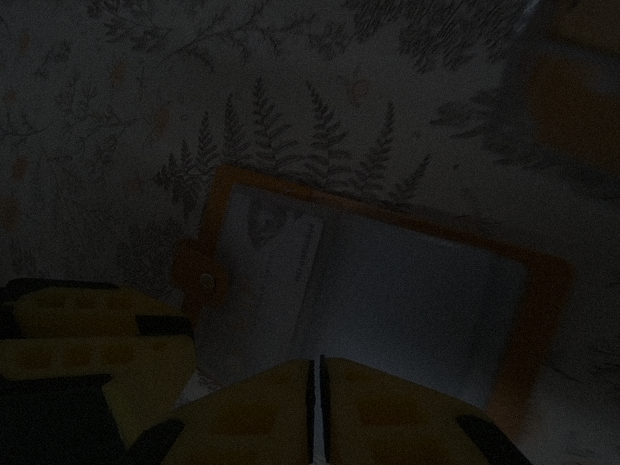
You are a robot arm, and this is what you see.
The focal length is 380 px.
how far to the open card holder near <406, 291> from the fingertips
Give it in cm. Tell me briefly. 6 cm from the fingertips.
